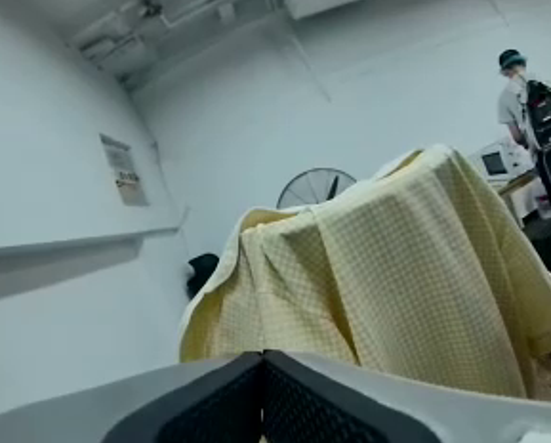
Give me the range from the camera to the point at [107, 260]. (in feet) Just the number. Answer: 5.2
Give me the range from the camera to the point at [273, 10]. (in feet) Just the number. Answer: 8.4
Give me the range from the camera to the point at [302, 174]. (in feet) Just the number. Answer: 7.8
